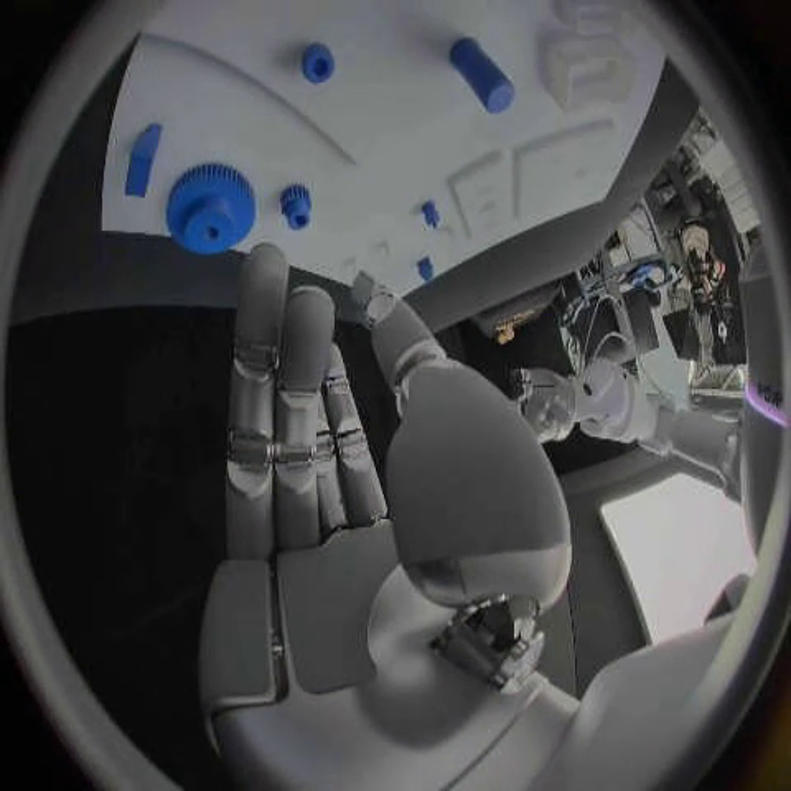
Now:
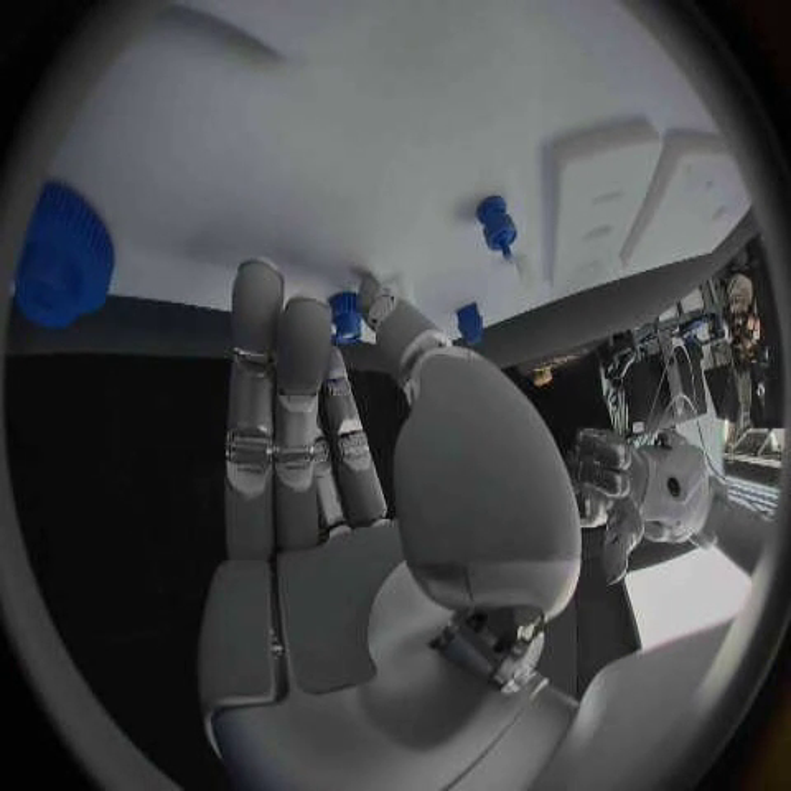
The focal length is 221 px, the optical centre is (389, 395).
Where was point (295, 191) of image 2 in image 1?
[347, 206]
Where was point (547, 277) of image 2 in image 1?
[470, 236]
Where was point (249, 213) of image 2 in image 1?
[325, 213]
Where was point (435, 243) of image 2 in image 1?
[403, 225]
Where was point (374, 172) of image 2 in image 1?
[379, 198]
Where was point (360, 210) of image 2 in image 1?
[371, 213]
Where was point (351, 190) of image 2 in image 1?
[369, 205]
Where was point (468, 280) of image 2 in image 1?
[422, 243]
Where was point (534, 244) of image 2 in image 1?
[455, 219]
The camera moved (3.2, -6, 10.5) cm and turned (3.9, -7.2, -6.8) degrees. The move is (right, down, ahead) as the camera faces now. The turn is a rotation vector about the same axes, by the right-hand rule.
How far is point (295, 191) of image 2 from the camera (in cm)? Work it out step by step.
In image 1: (347, 206)
Lens distortion: too large to triangulate
Depth by eye ≈ 5.9 cm
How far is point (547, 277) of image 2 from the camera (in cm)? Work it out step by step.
In image 1: (470, 236)
Lens distortion: too large to triangulate
Depth by eye ≈ 13.2 cm
